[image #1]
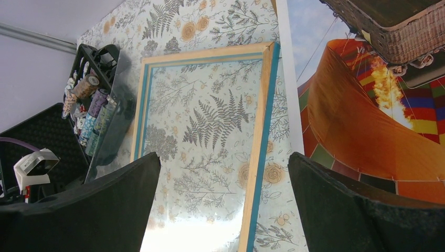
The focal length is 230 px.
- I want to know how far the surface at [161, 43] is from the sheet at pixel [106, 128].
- 238 mm.
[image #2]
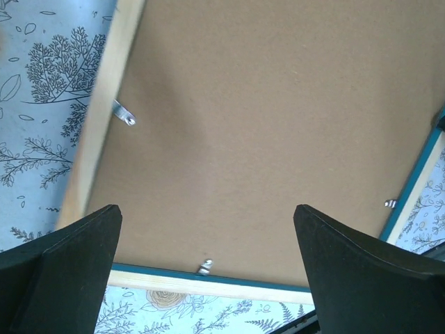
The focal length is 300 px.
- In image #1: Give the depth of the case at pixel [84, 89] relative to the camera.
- 572 mm.
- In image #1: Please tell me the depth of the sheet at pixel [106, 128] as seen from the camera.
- 540 mm.
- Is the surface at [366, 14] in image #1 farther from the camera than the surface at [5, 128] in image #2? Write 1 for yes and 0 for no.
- 1
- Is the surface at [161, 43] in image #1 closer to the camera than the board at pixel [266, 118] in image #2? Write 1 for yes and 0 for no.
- 0
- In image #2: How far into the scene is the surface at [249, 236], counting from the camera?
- 288 mm.
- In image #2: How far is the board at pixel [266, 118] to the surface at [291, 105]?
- 26 mm.
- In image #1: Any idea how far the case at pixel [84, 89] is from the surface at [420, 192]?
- 673 mm.
